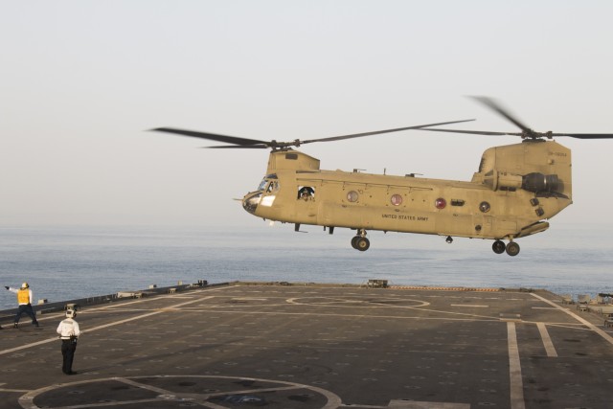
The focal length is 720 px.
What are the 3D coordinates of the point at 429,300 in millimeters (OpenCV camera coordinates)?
(8566, 6666, 50219)

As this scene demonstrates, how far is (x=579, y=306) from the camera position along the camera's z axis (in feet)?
152

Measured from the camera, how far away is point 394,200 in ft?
125

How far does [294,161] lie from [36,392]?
20.6m

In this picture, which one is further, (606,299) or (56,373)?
(606,299)

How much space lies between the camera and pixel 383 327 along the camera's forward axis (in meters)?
35.9

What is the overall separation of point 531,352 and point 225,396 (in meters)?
14.2

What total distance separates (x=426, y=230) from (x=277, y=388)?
1886 cm

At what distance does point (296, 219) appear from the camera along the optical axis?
37.9 metres

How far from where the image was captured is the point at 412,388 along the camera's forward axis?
21.8 m

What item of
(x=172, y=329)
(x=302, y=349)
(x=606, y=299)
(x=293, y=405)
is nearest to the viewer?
(x=293, y=405)

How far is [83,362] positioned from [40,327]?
10.4 meters

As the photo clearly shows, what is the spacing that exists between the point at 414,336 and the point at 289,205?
31.7 ft

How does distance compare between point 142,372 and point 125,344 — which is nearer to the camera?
point 142,372

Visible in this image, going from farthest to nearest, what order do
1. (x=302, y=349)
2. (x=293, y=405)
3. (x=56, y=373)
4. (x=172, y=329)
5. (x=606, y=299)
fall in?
(x=606, y=299) > (x=172, y=329) > (x=302, y=349) > (x=56, y=373) > (x=293, y=405)

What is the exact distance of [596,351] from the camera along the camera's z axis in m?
29.6

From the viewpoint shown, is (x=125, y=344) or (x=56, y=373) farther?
(x=125, y=344)

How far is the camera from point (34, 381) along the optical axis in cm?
2206

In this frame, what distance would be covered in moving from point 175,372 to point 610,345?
19.0 meters

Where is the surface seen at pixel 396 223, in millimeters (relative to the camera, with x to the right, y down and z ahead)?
(4724, 1010, 38062)

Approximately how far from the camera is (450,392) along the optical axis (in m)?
21.4

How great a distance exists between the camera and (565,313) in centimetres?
4359

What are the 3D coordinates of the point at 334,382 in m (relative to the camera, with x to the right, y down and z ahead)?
(0.89, 5.58, 22.61)
